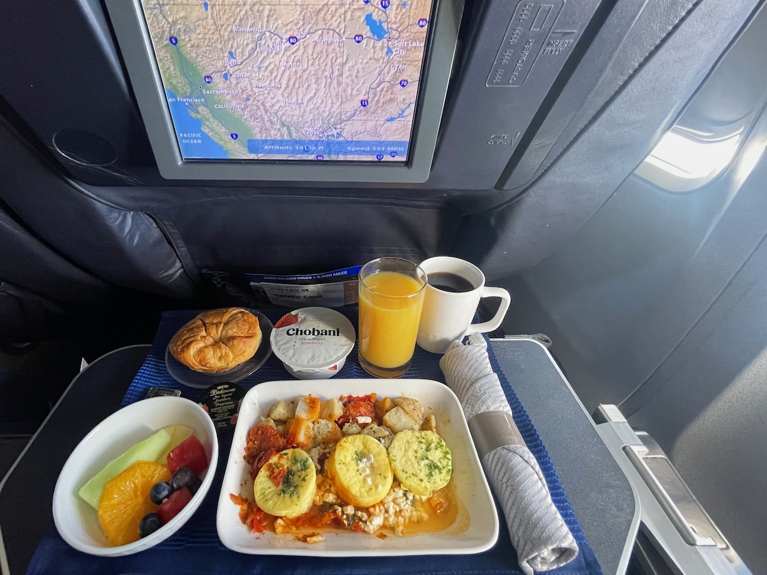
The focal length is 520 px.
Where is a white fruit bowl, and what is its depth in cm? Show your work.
Location: (114, 446)
Edges: (61, 535), (193, 401)
Size in the image = √((193 - 61)² + (535 - 401)²) = 188 px
Actual size ≈ 15.1 cm
Depth = focal length · actual size / size in the image = 520 · 15.1 / 188 = 41.8 cm
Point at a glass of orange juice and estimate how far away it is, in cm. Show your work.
Location: (389, 314)
Edges: (383, 378), (394, 257)
Size in the image = √((394 - 383)² + (378 - 257)²) = 121 px
Actual size ≈ 10.9 cm
Depth = focal length · actual size / size in the image = 520 · 10.9 / 121 = 46.8 cm
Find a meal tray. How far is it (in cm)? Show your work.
Location: (300, 572)
Edges: (41, 540), (572, 518)
Size in the image = √((572 - 41)² + (540 - 518)²) = 531 px
Actual size ≈ 38.0 cm
Depth = focal length · actual size / size in the image = 520 · 38.0 / 531 = 37.2 cm
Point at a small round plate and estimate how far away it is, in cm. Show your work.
Location: (232, 373)
Edges: (175, 380), (270, 344)
Size in the image = √((270 - 175)² + (380 - 344)²) = 102 px
Actual size ≈ 9.7 cm
Depth = focal length · actual size / size in the image = 520 · 9.7 / 102 = 49.5 cm
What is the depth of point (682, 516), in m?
0.44
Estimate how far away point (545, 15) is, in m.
0.31
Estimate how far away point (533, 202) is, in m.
0.44
